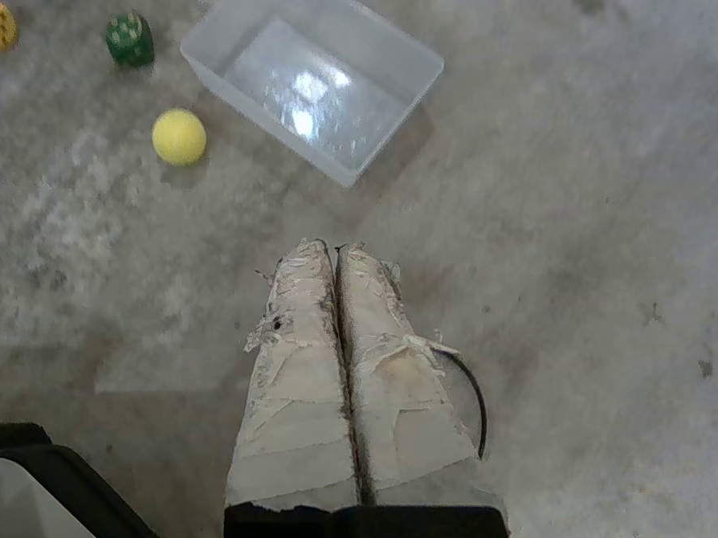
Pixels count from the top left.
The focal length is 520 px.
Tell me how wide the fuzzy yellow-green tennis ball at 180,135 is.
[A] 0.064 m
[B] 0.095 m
A
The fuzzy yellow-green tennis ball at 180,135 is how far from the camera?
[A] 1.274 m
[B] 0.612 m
B
